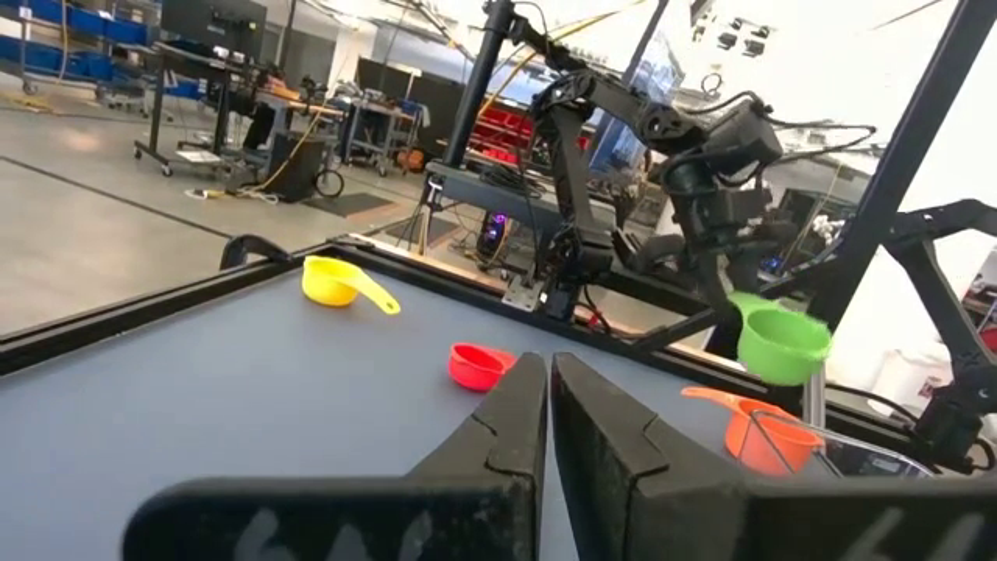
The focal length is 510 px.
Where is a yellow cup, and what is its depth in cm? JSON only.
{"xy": [334, 279], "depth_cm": 60.8}
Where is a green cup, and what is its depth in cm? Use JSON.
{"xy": [784, 345], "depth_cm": 51.0}
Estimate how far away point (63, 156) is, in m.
3.85
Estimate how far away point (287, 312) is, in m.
0.56
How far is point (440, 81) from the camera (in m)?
5.12
